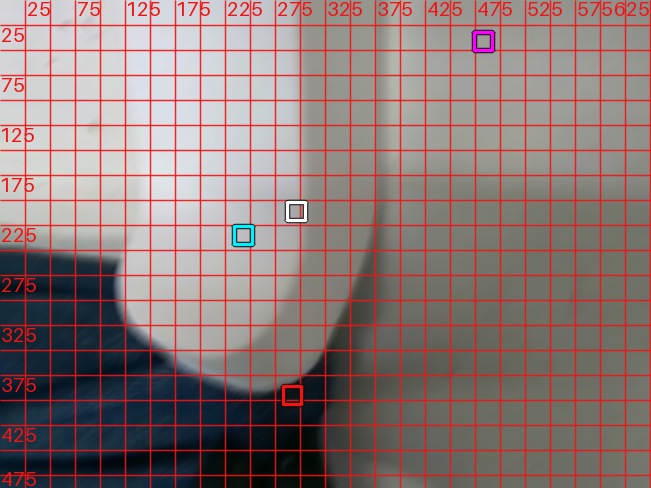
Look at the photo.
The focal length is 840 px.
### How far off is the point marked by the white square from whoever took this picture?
That's 11.2 cm.

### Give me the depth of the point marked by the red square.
Close to 13.1 cm.

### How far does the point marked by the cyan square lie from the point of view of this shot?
11.7 cm.

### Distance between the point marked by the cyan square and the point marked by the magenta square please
4.0 cm or so.

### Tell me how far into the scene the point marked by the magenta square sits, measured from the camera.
Roughly 10.4 cm from the viewpoint.

